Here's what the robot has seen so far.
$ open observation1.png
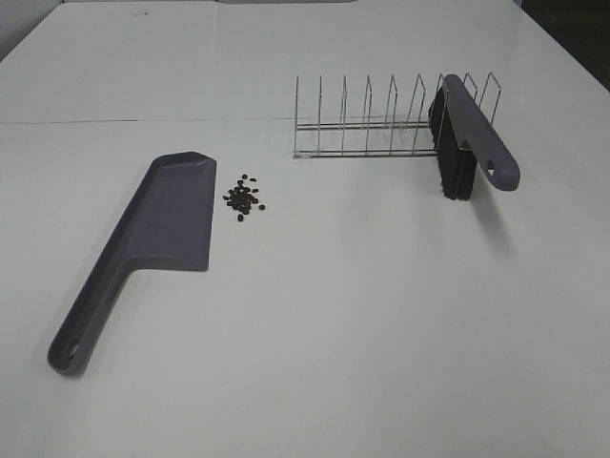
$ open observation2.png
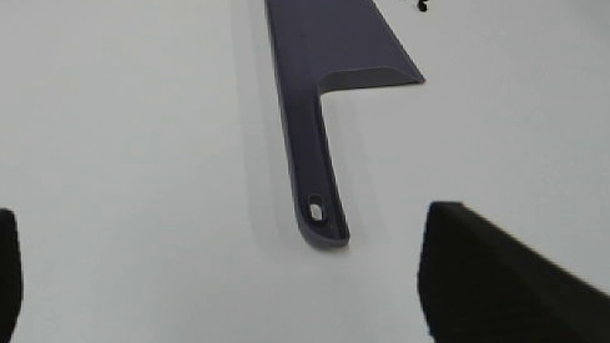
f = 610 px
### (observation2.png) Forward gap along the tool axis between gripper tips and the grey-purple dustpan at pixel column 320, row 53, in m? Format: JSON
{"answer_m": 0.378}

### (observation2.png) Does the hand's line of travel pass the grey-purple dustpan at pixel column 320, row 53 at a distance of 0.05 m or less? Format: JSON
{"answer": false}

